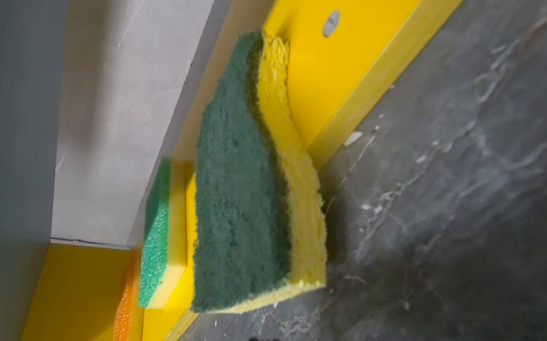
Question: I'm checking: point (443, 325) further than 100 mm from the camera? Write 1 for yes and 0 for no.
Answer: 0

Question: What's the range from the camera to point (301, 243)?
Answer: approximately 92 mm

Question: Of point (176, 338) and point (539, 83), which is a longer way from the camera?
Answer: point (176, 338)

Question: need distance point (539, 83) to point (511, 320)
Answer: approximately 49 mm

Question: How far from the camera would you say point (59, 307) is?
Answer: approximately 385 mm

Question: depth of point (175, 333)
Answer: approximately 232 mm

